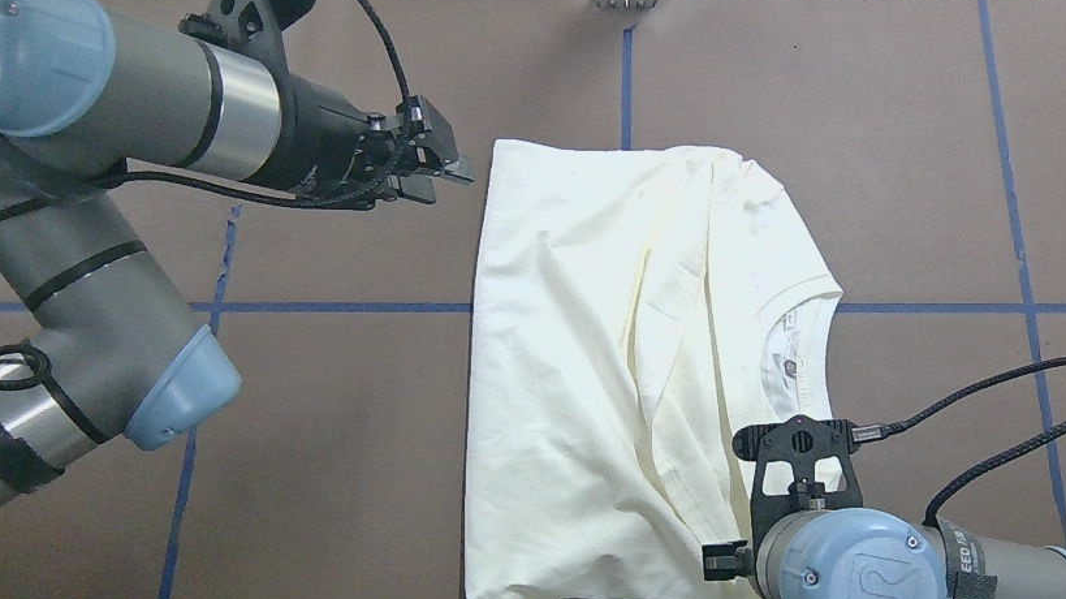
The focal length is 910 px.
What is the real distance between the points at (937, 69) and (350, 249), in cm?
66.5
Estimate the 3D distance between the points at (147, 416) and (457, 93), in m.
0.571
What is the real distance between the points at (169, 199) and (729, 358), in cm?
59.8
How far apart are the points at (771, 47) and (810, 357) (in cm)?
38.4
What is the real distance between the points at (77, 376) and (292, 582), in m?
0.322
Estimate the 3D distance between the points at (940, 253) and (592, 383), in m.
0.383
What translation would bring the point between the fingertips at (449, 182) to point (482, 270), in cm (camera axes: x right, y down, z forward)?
-0.5, 4.3, 16.8
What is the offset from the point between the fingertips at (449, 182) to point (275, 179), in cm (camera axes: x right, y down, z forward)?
-7.7, 3.7, -15.2
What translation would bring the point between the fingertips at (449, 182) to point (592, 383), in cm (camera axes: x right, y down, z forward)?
10.7, 15.6, 12.5
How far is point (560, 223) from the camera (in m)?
0.895
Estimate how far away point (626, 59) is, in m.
1.006
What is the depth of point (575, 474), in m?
0.817
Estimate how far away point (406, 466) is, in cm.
84.0
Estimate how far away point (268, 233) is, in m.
0.926
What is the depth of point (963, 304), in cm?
90.2
